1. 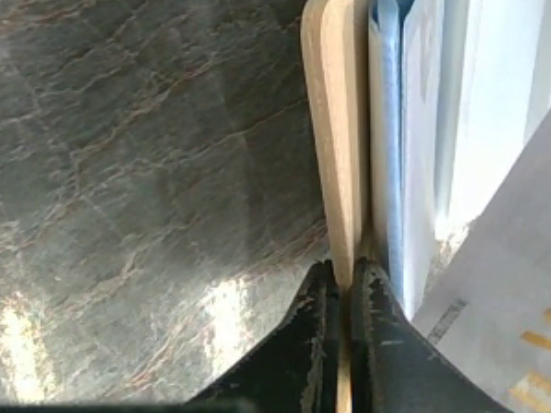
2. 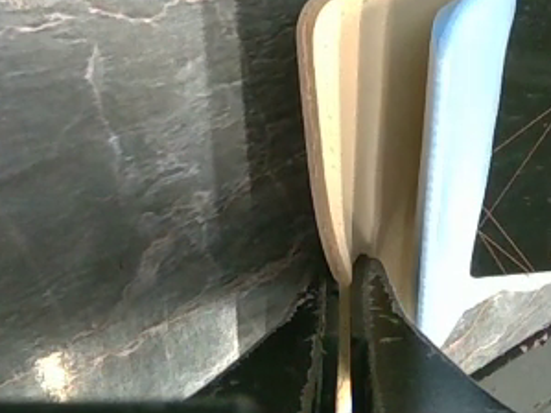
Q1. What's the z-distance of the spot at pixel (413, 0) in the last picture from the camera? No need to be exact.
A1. 12 centimetres.

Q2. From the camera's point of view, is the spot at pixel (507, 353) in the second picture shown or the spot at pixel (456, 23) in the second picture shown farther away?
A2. That would be the spot at pixel (507, 353) in the second picture shown.

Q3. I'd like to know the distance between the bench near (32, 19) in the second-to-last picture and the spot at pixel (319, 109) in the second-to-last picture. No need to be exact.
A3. It comes to 5 centimetres.

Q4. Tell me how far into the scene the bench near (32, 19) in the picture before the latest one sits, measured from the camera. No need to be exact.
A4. 12 centimetres, roughly.

